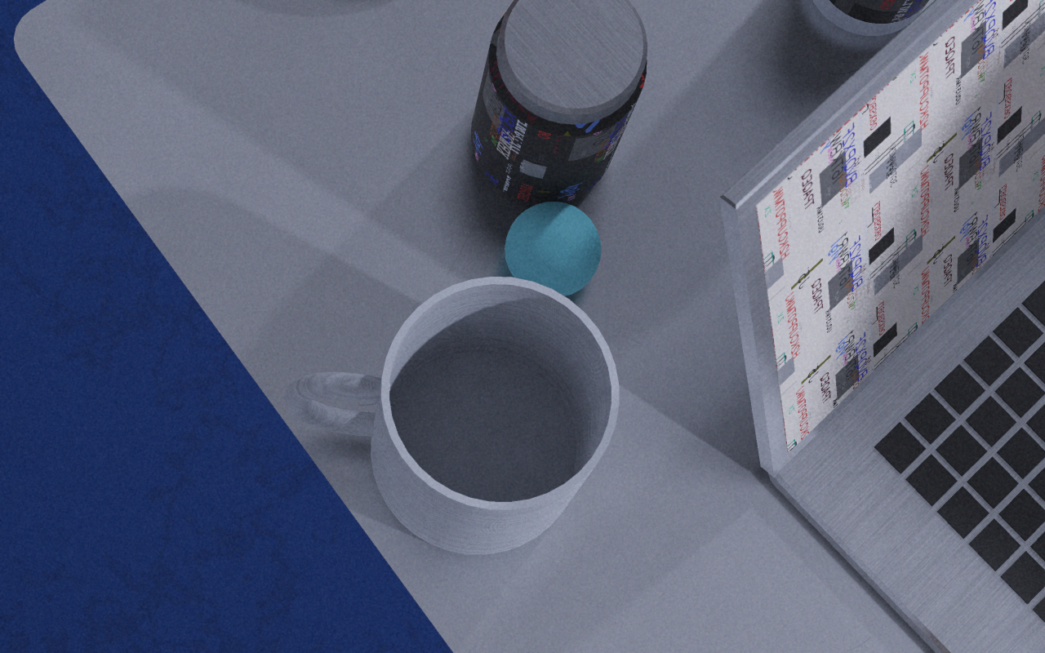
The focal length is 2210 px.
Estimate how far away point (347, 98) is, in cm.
97.5
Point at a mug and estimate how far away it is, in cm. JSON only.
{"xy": [479, 413], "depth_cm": 94.2}
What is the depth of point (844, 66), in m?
1.002
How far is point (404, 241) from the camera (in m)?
0.961
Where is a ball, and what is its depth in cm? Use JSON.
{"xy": [553, 247], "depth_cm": 92.5}
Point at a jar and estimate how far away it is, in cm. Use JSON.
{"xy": [558, 95], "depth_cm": 86.1}
